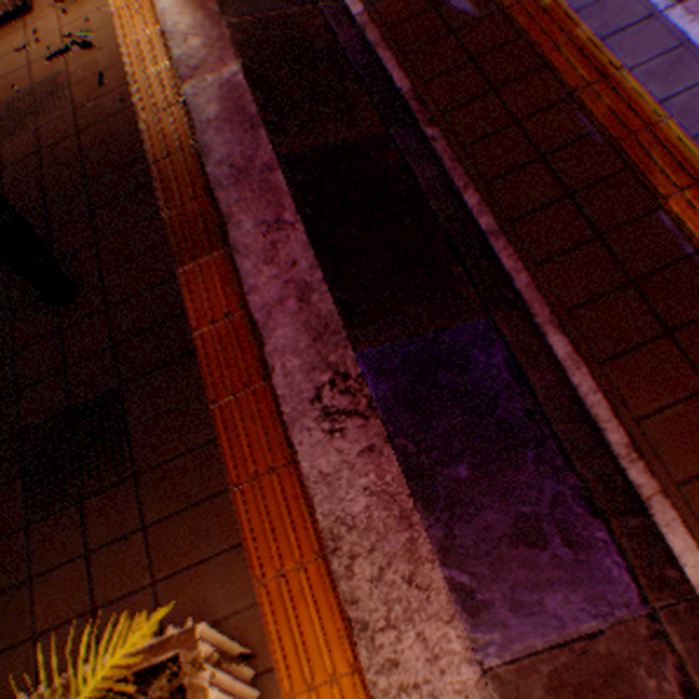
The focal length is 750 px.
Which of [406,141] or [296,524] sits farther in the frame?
[406,141]

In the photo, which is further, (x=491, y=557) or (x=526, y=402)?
(x=526, y=402)

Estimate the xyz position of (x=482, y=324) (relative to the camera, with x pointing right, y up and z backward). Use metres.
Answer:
(0.64, 0.09, -3.58)

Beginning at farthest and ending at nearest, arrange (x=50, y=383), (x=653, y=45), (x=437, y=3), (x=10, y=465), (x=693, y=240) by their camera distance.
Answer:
(x=437, y=3) → (x=653, y=45) → (x=50, y=383) → (x=10, y=465) → (x=693, y=240)

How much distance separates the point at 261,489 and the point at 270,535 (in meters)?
0.25

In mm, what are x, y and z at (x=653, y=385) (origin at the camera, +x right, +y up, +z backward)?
(1315, -167, -3159)

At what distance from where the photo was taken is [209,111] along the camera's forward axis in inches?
202

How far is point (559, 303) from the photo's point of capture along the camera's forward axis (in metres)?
3.60

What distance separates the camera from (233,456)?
3446mm

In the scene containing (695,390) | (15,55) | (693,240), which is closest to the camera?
(695,390)

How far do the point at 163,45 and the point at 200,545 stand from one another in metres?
3.98

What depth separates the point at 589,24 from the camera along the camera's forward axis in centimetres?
481

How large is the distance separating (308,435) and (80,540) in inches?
46.0

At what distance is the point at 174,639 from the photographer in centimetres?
246

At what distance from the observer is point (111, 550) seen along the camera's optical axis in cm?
337

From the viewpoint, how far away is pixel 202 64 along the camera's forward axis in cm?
548

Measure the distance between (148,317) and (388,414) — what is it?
162cm

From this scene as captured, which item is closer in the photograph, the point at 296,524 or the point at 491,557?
the point at 491,557

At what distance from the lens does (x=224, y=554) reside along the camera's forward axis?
315 centimetres

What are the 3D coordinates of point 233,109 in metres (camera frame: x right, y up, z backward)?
(-0.67, 1.39, -5.05)

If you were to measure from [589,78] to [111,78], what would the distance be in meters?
3.32

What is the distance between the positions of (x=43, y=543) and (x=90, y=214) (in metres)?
2.23

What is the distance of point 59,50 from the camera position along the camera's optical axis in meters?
6.42
